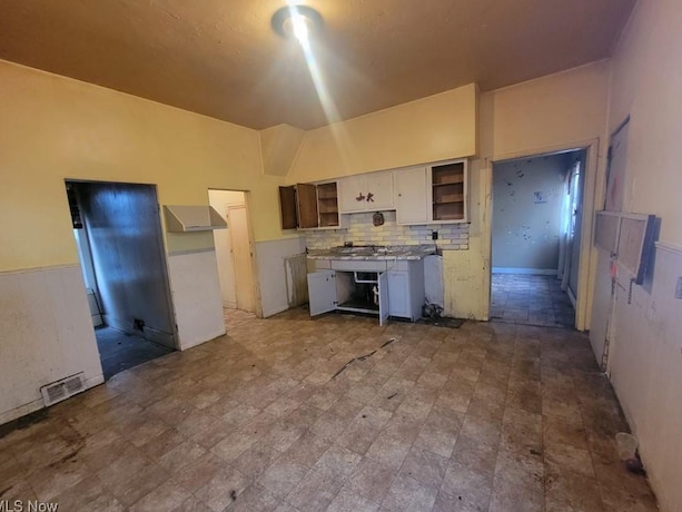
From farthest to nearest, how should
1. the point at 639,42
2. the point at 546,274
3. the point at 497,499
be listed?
the point at 546,274 > the point at 639,42 > the point at 497,499

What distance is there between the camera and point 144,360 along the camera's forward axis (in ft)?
11.0

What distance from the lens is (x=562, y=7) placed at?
203cm

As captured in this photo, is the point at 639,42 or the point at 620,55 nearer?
the point at 639,42

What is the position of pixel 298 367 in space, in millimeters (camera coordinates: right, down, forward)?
(-434, 1151, 2930)

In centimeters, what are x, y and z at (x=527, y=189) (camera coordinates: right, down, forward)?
(418, -149, 625)

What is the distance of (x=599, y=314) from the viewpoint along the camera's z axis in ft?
9.13

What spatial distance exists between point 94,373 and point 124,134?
244 cm

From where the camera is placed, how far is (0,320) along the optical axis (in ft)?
7.64

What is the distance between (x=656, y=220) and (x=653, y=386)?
92 centimetres

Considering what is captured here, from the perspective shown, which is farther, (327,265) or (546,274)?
(546,274)

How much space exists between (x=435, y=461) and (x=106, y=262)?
5033 millimetres

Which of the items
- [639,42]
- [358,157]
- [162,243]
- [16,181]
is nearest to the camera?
[639,42]

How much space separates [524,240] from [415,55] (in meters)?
5.46

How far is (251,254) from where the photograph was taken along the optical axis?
14.6 ft

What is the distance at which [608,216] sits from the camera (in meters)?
2.53

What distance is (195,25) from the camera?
6.75ft

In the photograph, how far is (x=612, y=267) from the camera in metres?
2.37

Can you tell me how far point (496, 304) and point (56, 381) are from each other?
17.8 ft

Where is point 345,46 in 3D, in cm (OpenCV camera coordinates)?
(4, -179, 240)

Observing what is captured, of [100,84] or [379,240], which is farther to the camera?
[379,240]

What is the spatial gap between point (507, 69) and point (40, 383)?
5359 millimetres

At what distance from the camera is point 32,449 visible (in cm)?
206
